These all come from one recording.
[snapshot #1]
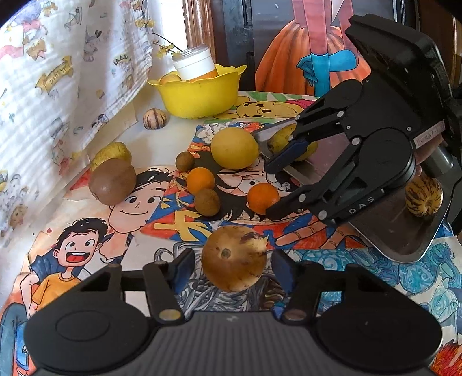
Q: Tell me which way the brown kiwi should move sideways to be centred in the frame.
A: right
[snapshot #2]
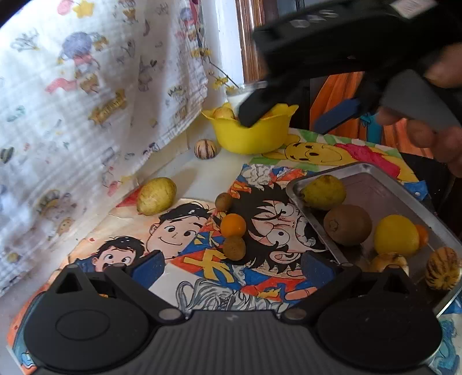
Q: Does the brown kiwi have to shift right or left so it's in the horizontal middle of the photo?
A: left
